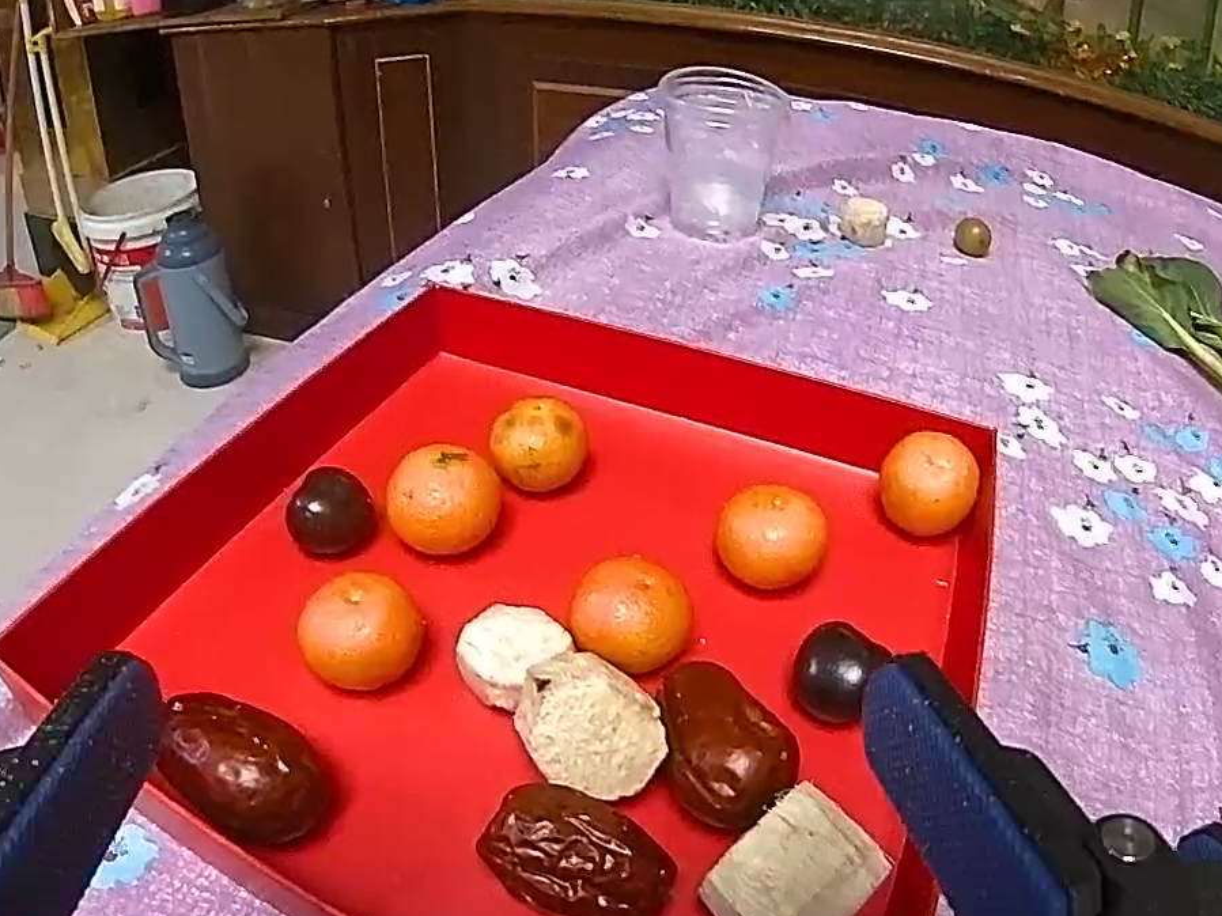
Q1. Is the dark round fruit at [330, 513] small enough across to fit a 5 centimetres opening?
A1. Yes

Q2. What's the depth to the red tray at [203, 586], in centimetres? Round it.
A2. Roughly 25 centimetres

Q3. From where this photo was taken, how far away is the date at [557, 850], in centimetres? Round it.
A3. Roughly 16 centimetres

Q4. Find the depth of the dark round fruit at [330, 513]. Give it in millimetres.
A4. Roughly 257 millimetres

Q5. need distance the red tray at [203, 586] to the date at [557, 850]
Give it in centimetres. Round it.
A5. Roughly 15 centimetres

